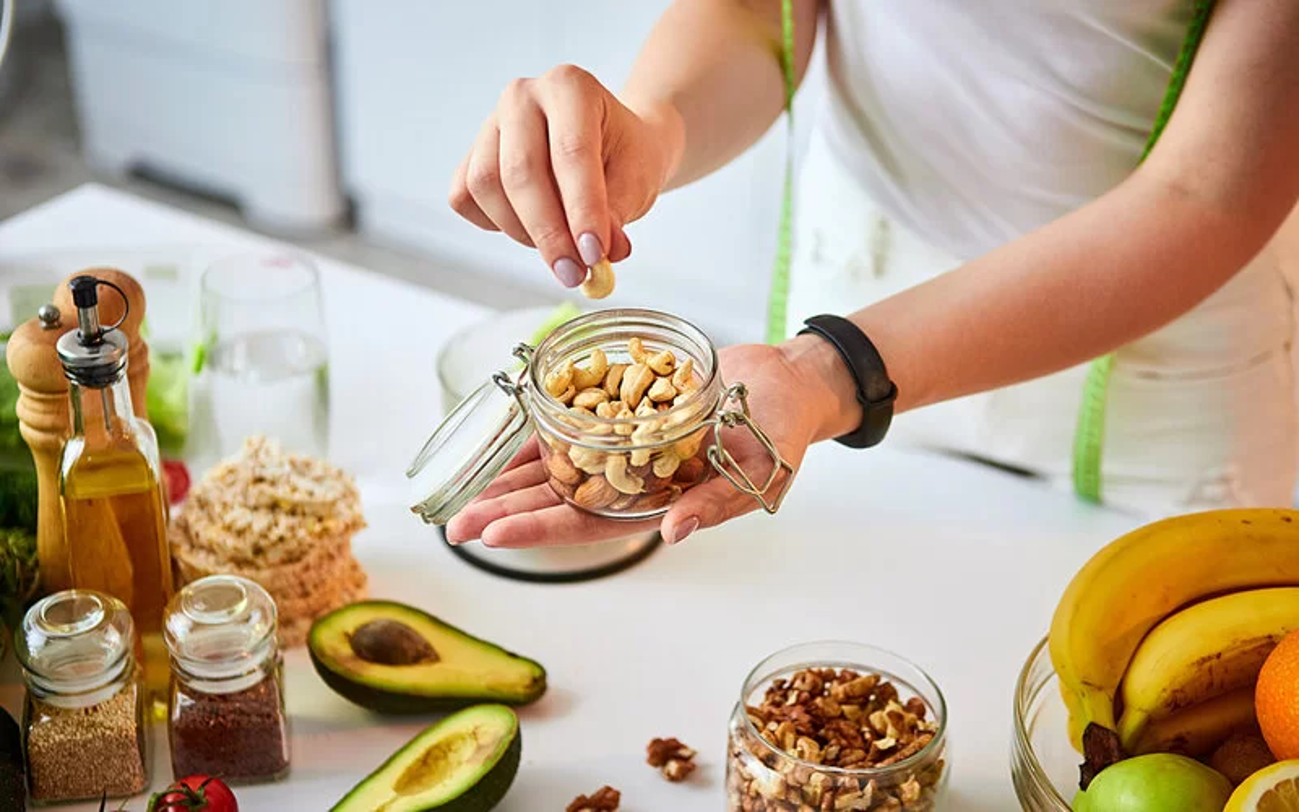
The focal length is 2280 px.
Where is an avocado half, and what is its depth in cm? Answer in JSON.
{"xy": [414, 661], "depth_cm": 113.3}
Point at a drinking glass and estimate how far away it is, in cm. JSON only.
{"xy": [262, 358], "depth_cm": 133.6}
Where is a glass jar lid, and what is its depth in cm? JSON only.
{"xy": [468, 450], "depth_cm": 101.7}
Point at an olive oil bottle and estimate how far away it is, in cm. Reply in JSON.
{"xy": [114, 484], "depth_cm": 105.7}
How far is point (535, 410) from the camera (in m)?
0.983
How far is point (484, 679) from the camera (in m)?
1.133
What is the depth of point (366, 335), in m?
1.460
